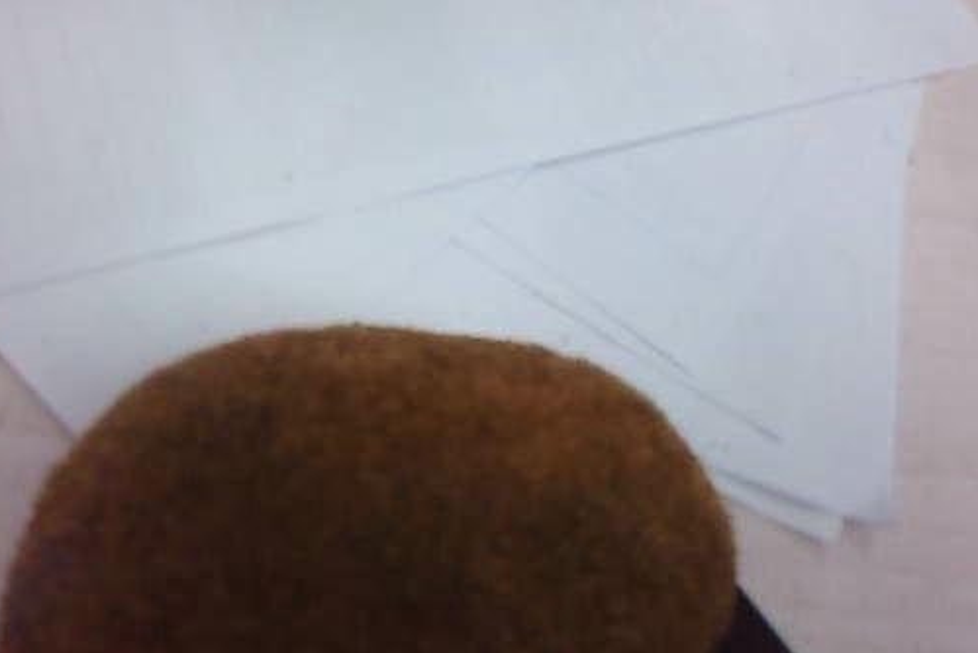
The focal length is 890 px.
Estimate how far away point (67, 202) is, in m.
0.138
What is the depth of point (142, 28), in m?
0.159
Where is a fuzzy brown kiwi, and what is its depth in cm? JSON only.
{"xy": [367, 522], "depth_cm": 8.0}
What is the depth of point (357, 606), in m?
0.076
